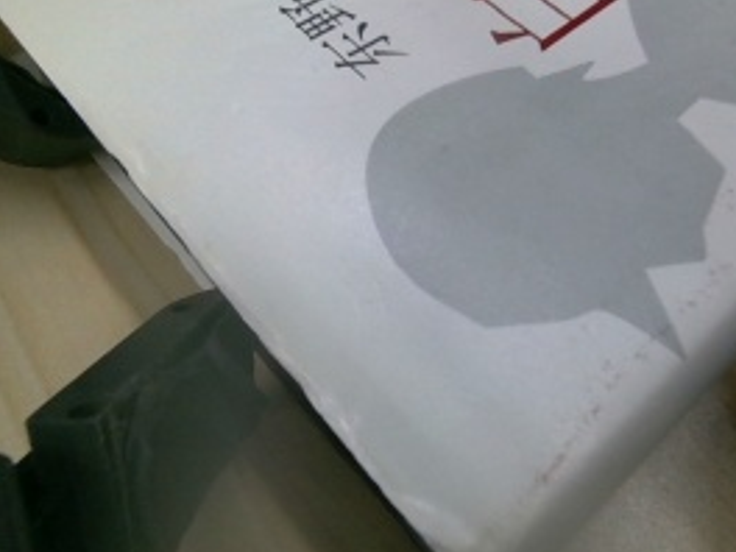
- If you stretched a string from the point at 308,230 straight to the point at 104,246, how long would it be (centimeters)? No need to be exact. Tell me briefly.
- Just about 7 centimetres.
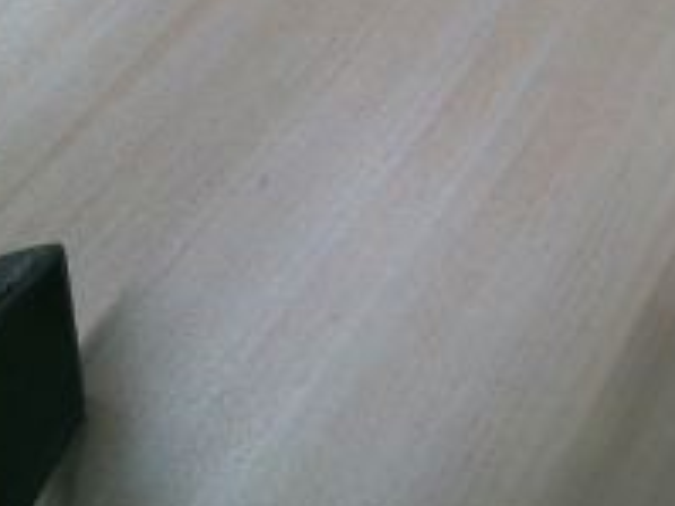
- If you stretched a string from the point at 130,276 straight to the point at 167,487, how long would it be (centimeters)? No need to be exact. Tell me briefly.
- Just about 3 centimetres.
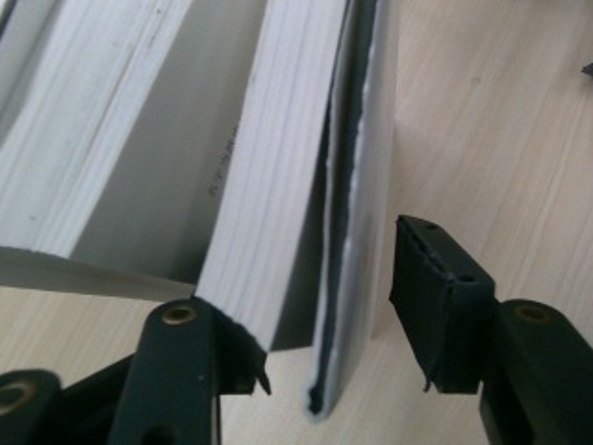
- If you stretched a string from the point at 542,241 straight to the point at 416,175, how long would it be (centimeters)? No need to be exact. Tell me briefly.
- Just about 8 centimetres.
